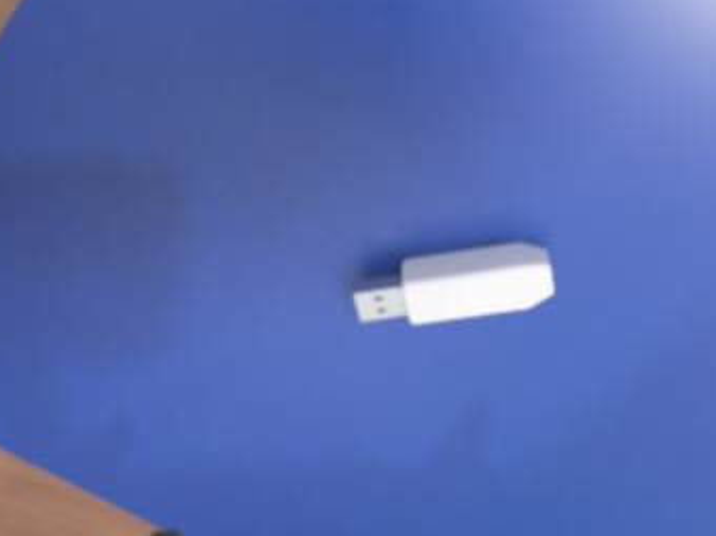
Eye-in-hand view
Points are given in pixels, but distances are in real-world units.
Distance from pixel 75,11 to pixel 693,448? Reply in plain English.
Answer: ~189 mm
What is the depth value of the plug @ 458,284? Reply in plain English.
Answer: Its depth is about 210 mm.
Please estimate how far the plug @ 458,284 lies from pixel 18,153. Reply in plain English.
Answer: Just about 102 mm.
